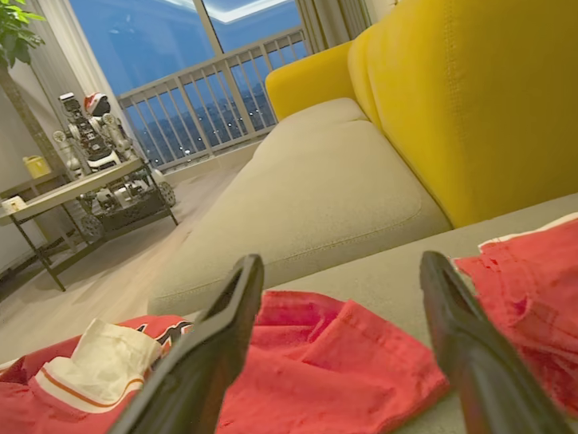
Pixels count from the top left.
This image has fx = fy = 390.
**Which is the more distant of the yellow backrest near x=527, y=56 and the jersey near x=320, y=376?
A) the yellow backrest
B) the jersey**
A)

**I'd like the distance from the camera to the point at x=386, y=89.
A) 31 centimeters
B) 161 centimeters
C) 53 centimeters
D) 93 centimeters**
D)

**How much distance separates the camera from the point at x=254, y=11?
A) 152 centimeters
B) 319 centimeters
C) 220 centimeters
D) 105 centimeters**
B)

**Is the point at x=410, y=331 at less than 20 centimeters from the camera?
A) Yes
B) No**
B)

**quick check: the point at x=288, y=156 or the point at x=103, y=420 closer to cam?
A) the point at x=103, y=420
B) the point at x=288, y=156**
A)

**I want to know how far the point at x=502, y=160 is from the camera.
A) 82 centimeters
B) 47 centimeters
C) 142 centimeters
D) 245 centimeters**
B)

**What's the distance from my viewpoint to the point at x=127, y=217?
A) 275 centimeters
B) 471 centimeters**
A)

